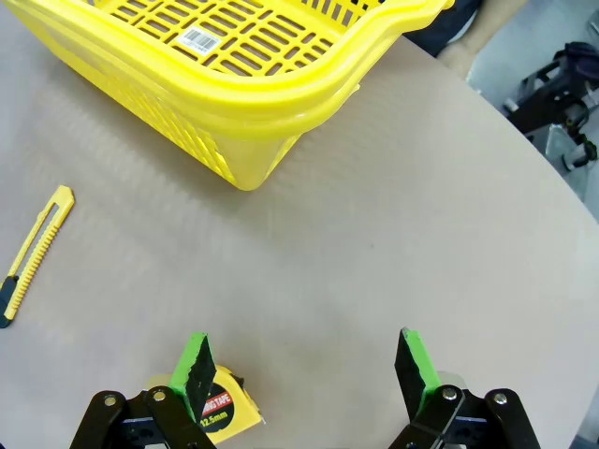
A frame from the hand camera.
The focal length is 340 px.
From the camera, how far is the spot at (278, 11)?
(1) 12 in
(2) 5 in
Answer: (1) 12 in
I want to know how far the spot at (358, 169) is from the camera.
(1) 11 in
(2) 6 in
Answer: (1) 11 in
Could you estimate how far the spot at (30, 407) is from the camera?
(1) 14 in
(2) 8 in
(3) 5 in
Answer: (2) 8 in
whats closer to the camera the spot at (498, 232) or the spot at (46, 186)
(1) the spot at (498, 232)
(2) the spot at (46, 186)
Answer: (2) the spot at (46, 186)
